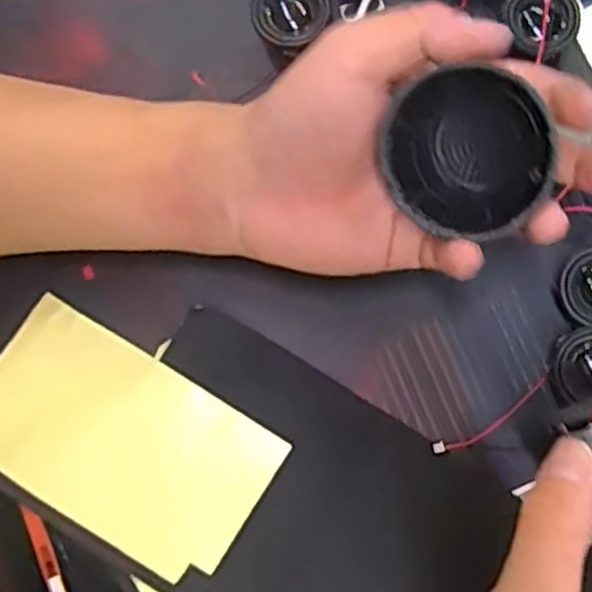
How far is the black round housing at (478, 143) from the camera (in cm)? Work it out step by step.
Edge pixels: (470, 63), (470, 242)
True span: about 6.5 cm
Span in the image = 242 - 63 = 179 px
Focal length: about 770 px
Depth = focal length * true span / span in the image = 770 * 6.5 / 179 = 28.0 cm
